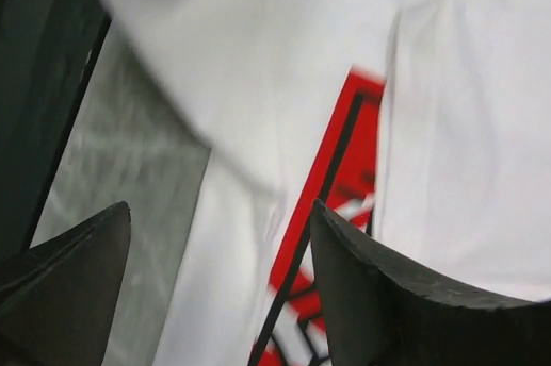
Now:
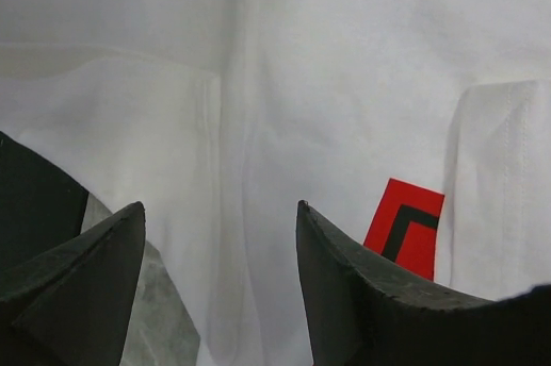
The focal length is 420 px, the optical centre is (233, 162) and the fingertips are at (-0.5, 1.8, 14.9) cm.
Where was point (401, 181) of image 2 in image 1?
[358, 67]
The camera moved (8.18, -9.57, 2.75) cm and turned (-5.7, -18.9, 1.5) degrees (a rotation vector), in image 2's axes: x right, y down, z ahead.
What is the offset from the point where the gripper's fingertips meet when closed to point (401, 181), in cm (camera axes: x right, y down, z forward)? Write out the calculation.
Match in image 1: (358, 67)
Lens distortion: small
With the camera's turn undone = (358, 67) rotated by (5.7, 18.9, -1.5) degrees = (536, -6)
Shift in y = -6 - 181 = -187 px
Pixels from centre = -6 - 162 = -168 px
Depth = (focal length * move down - pixels from centre * move ahead) / shift = (420 * (-9.57) - (-168) * 2.75) / (-187) = (-4019.4 - (-462)) / (-187) = -3557.4 / (-187) = 19.0 cm
Right of the camera = (x - centre x) * depth / focal length = (401 - 233) * 19.0 / 420 = 7.6 cm
Down from the camera = (y - centre y) * depth / focal length = (181 - 162) * 19.0 / 420 = 0.9 cm
Offset = (right, down, depth) - fingertips = (7.6, 0.9, 19.0) - (-0.5, 1.8, 14.9) = (8.1, -0.9, 4.1) cm
Between the fingers? no
